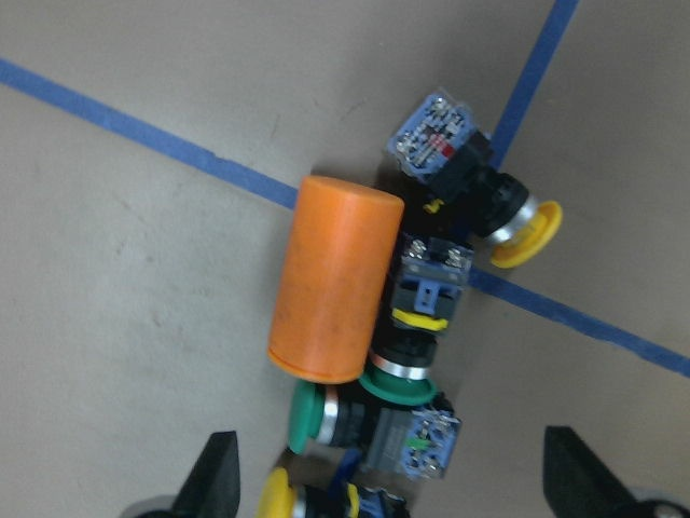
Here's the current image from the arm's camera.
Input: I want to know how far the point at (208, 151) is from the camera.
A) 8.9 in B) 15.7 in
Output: A)
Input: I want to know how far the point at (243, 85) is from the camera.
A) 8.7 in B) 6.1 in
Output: A)
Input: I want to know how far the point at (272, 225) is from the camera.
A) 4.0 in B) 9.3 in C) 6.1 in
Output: B)
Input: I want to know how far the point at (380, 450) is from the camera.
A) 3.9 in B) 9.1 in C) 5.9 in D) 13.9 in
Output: B)
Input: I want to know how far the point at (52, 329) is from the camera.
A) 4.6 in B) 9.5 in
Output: B)
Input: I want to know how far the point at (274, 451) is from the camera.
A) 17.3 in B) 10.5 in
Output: B)
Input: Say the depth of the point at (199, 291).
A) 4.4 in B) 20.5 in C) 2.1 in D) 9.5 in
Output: D)
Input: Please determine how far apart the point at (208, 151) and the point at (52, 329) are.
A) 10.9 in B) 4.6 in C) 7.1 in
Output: B)
